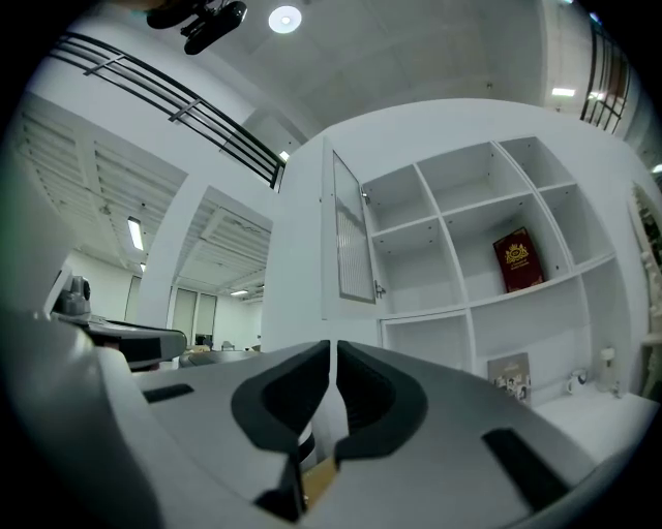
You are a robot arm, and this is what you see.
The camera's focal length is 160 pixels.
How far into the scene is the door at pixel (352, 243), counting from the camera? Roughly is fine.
46 cm

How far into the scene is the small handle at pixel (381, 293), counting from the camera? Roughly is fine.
55 cm

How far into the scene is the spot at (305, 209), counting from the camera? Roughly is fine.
144 cm

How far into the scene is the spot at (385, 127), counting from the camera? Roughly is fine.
120 cm

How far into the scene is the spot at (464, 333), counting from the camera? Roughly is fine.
41 cm

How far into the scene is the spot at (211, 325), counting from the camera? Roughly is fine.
529 cm

